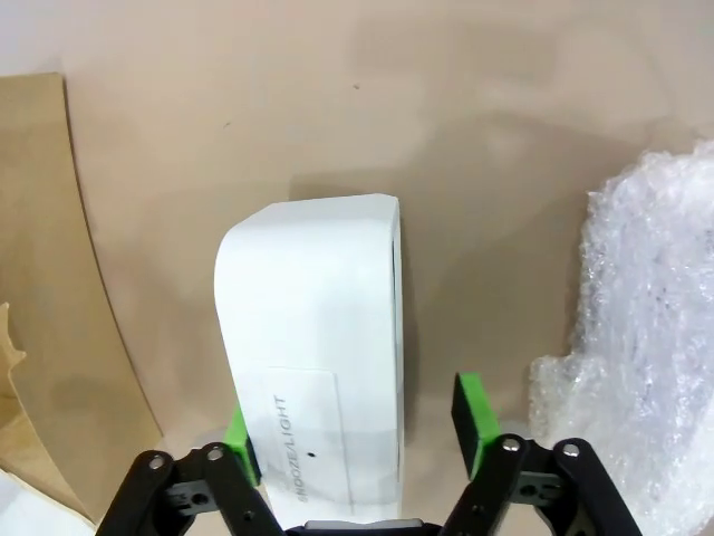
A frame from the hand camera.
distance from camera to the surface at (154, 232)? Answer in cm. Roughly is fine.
From the look of it, the surface at (154, 232) is 19 cm from the camera.
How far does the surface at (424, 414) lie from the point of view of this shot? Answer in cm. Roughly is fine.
In this image, the depth of the surface at (424, 414) is roughly 19 cm.
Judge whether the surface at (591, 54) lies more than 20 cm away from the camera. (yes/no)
No.
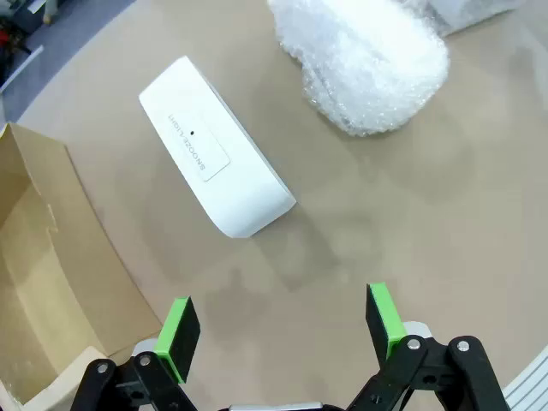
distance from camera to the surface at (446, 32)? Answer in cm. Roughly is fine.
From the look of it, the surface at (446, 32) is 24 cm from the camera.
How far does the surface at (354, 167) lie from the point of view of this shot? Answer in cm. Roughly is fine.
In this image, the depth of the surface at (354, 167) is roughly 25 cm.
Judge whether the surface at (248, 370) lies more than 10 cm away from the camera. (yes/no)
Yes.
